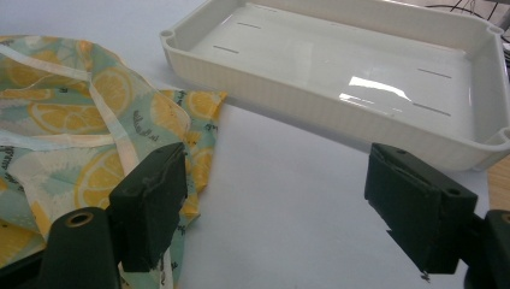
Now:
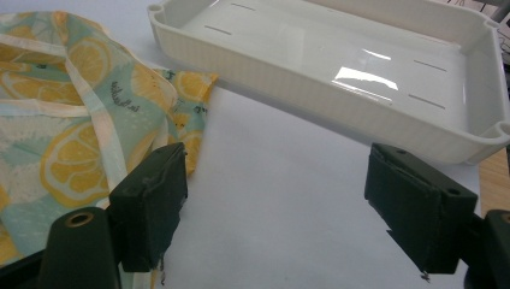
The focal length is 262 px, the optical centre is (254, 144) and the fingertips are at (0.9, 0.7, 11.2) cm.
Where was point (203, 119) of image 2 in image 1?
[214, 136]
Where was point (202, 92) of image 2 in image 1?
[212, 110]
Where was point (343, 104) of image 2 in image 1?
[347, 116]
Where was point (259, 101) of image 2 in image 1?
[266, 116]
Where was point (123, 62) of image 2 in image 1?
[143, 92]
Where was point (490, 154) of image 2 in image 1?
[497, 160]
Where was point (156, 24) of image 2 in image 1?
[168, 49]
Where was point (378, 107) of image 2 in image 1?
[381, 119]
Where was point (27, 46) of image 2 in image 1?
[52, 70]
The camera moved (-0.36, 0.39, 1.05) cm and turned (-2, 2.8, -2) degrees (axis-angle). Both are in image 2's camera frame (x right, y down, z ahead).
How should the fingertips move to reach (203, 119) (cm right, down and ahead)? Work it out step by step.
Match in image 1: (214, 136)
Lens distortion: small
With the camera's turn undone = (214, 136) rotated by (2, -2.8, 2) degrees = (201, 125)
Disparity in y = 125 - 119 = 6 px, too small to triangulate
Depth ~ 21.1 cm
Right of the camera = (x - centre x) * depth / focal length = (203 - 254) * 21.1 / 262 = -4.1 cm
Down from the camera = (y - centre y) * depth / focal length = (119 - 144) * 21.1 / 262 = -2.0 cm
From the fingertips = (right, down, depth) - fingertips = (-4.1, -2.0, 21.1) - (0.9, 0.7, 11.2) = (-5.0, -2.7, 9.9) cm
Would the fingertips close on that exact spot? no
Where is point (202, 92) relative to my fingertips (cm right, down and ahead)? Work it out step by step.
Match in image 1: (212, 110)
Lens distortion: small
With the camera's turn undone = (212, 110) rotated by (2, -2.8, 2) degrees = (200, 99)
Disparity in y = 99 - 92 = 7 px, too small to triangulate
Depth ~ 21.7 cm
Right of the camera = (x - centre x) * depth / focal length = (202 - 254) * 21.7 / 262 = -4.3 cm
Down from the camera = (y - centre y) * depth / focal length = (92 - 144) * 21.7 / 262 = -4.3 cm
From the fingertips = (right, down, depth) - fingertips = (-4.3, -4.3, 21.7) - (0.9, 0.7, 11.2) = (-5.2, -5.0, 10.5) cm
Would the fingertips close on that exact spot? no
